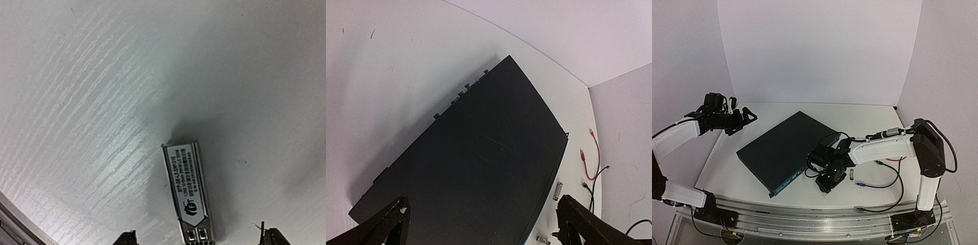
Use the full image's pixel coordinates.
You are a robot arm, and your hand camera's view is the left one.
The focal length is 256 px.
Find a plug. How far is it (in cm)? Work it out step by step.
Location: (191, 200)
Edges: (174, 206), (207, 200)
Apparent size = √((207 − 174)² + (206 − 200)²) = 34 px
Physical size ≈ 1.3 cm
Depth = focal length × physical size ÷ apparent size = 256 × 1.3 ÷ 34 = 9.8 cm
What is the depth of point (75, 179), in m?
0.105
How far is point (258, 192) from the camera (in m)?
0.104
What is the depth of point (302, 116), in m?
0.095
